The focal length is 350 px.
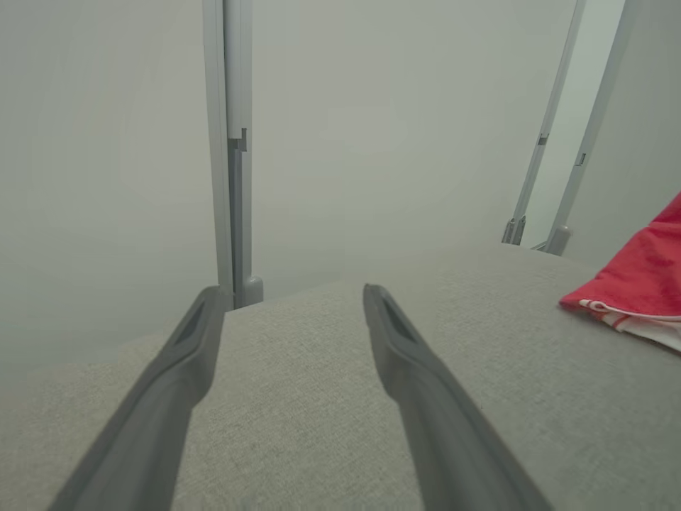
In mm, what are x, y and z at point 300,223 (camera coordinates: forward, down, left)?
(669, -60, 77)

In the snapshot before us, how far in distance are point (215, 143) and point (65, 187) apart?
207 millimetres

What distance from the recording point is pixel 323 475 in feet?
0.564

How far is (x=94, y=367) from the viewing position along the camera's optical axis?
241 mm

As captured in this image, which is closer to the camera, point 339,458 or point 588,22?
point 339,458

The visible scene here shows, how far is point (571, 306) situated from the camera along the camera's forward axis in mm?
373

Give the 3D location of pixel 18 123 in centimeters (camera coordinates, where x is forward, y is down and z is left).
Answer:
(34.3, -14.8, 35.4)

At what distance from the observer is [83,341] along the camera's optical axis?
0.459 m

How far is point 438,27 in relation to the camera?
0.714 meters

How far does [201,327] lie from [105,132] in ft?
1.469

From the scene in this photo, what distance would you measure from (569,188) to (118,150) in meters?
1.200

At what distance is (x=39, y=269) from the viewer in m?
0.396

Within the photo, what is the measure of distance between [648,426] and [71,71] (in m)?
0.608

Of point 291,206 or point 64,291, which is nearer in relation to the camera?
point 64,291

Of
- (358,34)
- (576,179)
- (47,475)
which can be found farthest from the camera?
(576,179)

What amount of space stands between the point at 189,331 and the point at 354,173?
0.658m

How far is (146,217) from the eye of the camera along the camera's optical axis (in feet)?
1.543

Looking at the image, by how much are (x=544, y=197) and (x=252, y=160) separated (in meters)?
0.994

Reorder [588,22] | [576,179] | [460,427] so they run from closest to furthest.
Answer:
[460,427] < [588,22] < [576,179]

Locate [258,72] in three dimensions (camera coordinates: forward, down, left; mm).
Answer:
(519, -274, 122)

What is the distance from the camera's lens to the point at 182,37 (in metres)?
0.431

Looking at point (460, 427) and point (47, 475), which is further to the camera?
point (47, 475)

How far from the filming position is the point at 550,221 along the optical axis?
3.859 feet
